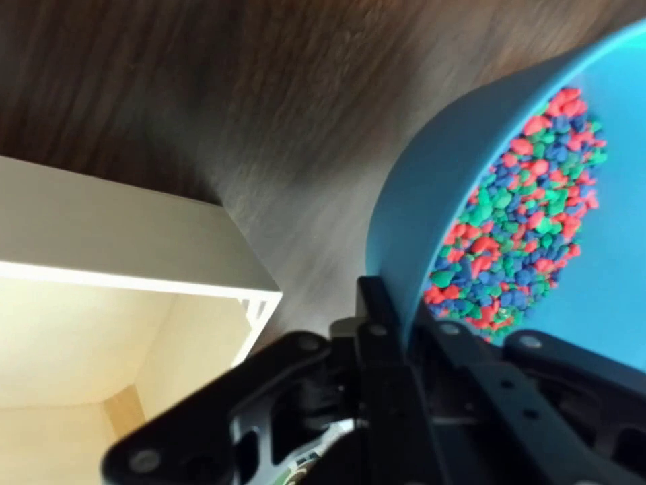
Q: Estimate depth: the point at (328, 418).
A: I'd estimate 124 millimeters.
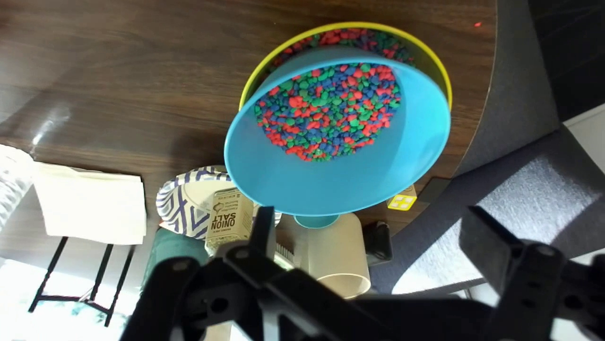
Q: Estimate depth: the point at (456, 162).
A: I'd estimate 427 millimeters.
